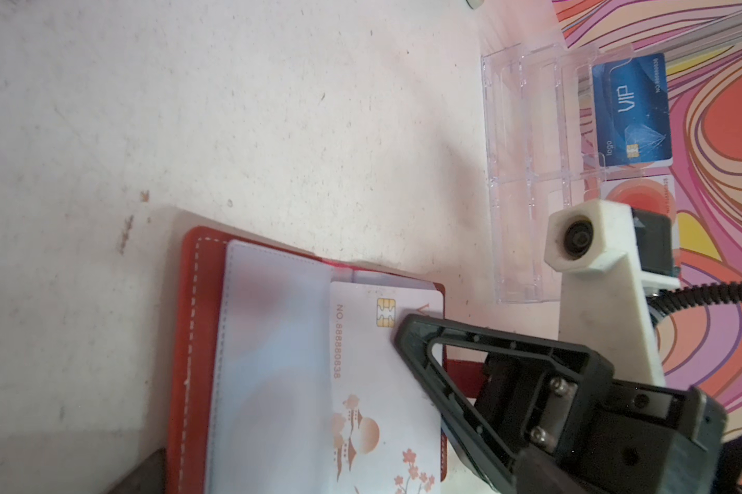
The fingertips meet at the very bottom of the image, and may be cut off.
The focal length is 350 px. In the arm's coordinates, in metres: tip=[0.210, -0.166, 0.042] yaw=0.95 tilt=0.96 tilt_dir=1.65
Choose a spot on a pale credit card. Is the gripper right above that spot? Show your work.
Pale credit card: pixel (384, 420)
Spot straight below the gripper: (279, 448)
Gap right in the picture: about 0.050 m
Gap up in the picture: about -0.001 m
Picture right, in the arm's axes = (cos(yaw), sin(yaw)) = (cos(0.95), sin(0.95)) = (0.582, 0.813)
Picture up, in the arm's axes = (-sin(yaw), cos(yaw)) = (-0.813, 0.582)
Move = gap right * picture right + gap up * picture up = 0.050 * (0.582, 0.813) + (-0.001) * (-0.813, 0.582) = (0.030, 0.040) m
Target = tip + move = (0.210, -0.166) + (0.030, 0.040) = (0.240, -0.126) m
Length of the move = sqrt(0.030^2 + 0.040^2) = 0.050 m
Lined up (within 0.02 m)? 0.050 >= 0.02, so no
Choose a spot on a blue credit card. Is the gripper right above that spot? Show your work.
Blue credit card: pixel (628, 84)
Spot straight below the gripper: (279, 448)
Gap right in the picture: about 0.294 m
Gap up in the picture: about 0.218 m
Picture right, in the arm's axes = (cos(yaw), sin(yaw)) = (cos(0.95), sin(0.95)) = (0.582, 0.813)
Picture up, in the arm's axes = (-sin(yaw), cos(yaw)) = (-0.813, 0.582)
Move = gap right * picture right + gap up * picture up = 0.294 * (0.582, 0.813) + 0.218 * (-0.813, 0.582) = (-0.006, 0.366) m
Target = tip + move = (0.210, -0.166) + (-0.006, 0.366) = (0.204, 0.200) m
Length of the move = sqrt((-0.006)^2 + 0.366^2) = 0.366 m
Lined up (within 0.02 m)? 0.366 >= 0.02, so no
